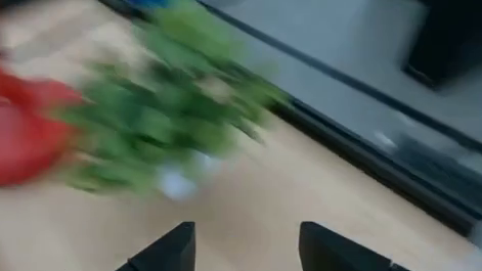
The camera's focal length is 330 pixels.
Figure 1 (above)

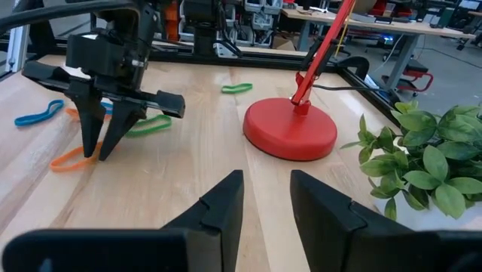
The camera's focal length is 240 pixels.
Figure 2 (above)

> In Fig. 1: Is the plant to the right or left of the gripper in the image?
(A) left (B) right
(A) left
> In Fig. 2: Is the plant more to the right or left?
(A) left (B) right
(B) right
